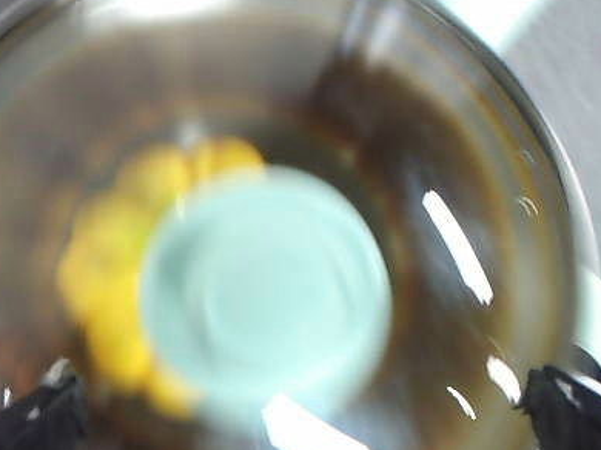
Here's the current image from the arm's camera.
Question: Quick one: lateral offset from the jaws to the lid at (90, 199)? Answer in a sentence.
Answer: The left-right offset of the lid at (90, 199) with respect to the end effector is 51 mm to the left.

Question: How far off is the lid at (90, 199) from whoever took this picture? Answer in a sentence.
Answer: Seen from the camera, the lid at (90, 199) lies at a depth of 161 mm.

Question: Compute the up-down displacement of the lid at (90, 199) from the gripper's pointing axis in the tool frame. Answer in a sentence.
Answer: Viewed through the wrist-mounted camera, the lid at (90, 199) is displaced vertically from the gripper's boresight by 20 mm up.

